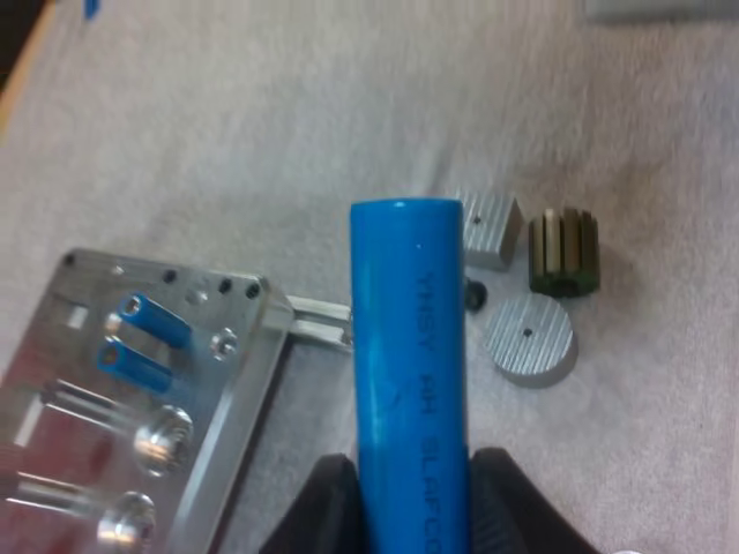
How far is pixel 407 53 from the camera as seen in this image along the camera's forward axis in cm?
53.8

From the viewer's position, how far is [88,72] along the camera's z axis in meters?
0.672

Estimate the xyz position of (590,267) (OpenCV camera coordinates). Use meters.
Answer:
(0.113, -0.013, 0.388)

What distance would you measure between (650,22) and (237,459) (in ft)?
1.271

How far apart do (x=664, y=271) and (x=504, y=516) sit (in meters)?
0.359

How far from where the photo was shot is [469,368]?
0.416 m

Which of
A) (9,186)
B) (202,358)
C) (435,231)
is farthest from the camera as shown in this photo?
(9,186)

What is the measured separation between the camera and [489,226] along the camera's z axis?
1.375 ft

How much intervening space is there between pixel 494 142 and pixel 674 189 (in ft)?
0.394

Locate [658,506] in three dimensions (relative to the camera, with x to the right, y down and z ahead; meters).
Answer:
(0.136, 0.107, 0.352)

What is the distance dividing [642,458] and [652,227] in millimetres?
134

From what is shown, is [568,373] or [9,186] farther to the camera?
[9,186]

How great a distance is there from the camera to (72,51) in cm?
69.5

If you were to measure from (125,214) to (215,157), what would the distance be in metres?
0.088

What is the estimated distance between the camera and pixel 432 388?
8.2 centimetres

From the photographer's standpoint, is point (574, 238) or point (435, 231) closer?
point (435, 231)

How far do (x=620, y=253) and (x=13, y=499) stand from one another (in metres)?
0.365

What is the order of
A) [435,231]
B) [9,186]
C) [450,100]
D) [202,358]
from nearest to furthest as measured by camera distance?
[435,231]
[202,358]
[450,100]
[9,186]

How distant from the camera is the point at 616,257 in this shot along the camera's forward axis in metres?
0.412

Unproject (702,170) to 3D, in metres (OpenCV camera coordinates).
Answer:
(0.186, -0.070, 0.416)

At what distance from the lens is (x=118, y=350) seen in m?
0.389

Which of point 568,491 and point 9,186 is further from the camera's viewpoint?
point 9,186

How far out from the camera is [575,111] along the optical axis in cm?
46.3
